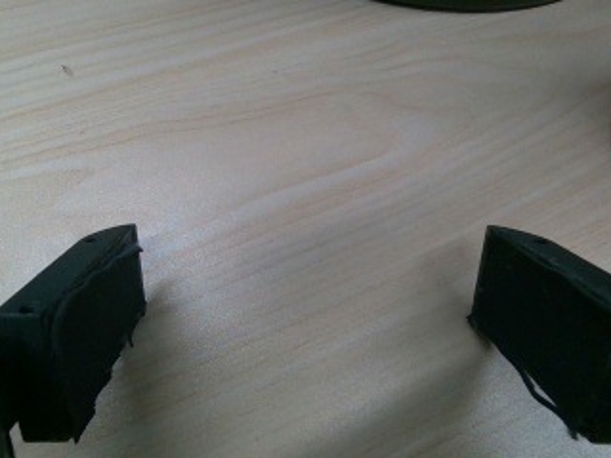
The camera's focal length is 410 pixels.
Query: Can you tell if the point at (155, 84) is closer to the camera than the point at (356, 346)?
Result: no
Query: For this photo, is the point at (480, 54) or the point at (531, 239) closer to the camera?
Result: the point at (531, 239)
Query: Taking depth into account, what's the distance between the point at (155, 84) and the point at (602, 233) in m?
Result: about 0.141 meters
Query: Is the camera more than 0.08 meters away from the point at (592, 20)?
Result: yes
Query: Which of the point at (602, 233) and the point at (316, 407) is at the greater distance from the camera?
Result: the point at (602, 233)
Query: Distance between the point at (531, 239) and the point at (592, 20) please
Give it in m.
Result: about 0.134 meters
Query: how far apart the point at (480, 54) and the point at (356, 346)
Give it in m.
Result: about 0.117 meters
